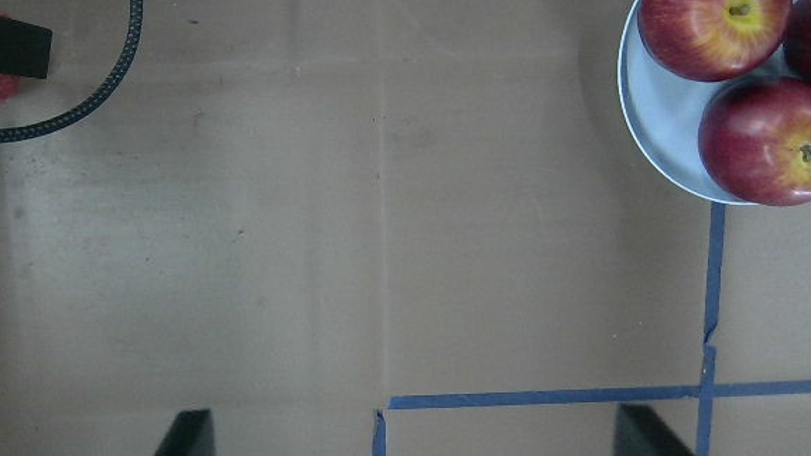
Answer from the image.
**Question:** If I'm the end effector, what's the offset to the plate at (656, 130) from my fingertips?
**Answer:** Right by 18.4 cm, then up by 6.7 cm, then forward by 29.2 cm

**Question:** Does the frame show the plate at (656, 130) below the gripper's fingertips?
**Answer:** No

